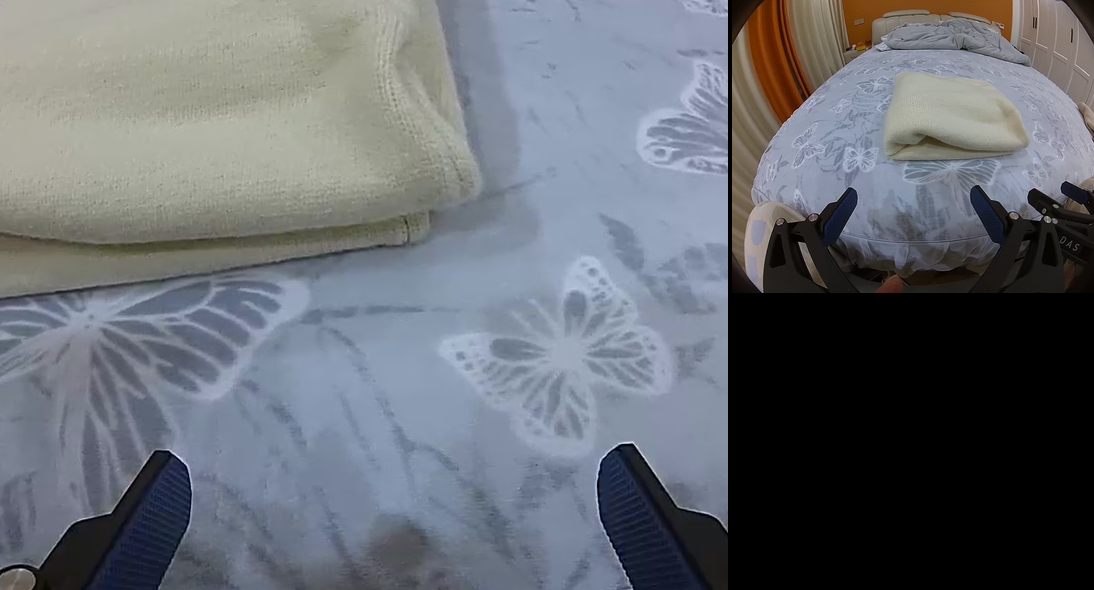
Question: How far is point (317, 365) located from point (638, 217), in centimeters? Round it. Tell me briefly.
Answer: Approximately 13 cm.

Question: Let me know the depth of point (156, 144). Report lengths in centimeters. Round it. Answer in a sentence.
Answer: It's 19 cm away.

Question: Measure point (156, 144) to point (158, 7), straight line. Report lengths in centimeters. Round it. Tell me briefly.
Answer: Looks like 6 cm.

